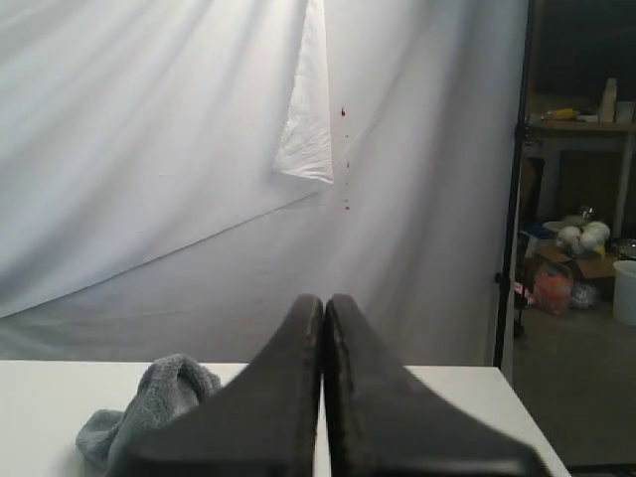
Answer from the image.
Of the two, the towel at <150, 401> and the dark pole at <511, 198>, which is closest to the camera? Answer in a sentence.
Of the towel at <150, 401> and the dark pole at <511, 198>, the one in front from the camera's view is the towel.
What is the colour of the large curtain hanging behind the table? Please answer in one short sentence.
The curtain is white.
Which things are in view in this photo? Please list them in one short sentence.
The photo shows a crumpled grey cloth, a white table, a hanging sheet, a dark pole, the dark gripper, and shelves with assorted items.
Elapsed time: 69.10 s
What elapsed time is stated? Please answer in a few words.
69.10 s
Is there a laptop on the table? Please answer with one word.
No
